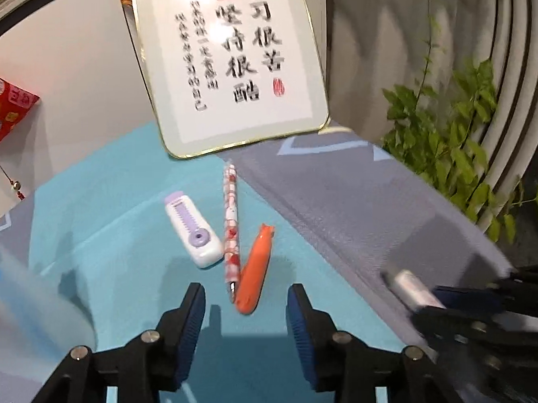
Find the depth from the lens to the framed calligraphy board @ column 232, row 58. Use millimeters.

Roughly 216 millimeters from the viewpoint.

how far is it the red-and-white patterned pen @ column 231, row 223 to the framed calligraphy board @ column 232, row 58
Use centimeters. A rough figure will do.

They're about 18 centimeters apart.

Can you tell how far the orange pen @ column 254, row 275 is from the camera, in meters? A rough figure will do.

The depth is 0.15 meters.

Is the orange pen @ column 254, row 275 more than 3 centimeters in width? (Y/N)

N

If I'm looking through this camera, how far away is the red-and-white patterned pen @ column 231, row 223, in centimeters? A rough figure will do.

The depth is 19 centimeters.

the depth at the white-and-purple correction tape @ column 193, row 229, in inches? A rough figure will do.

Its depth is about 7 inches.

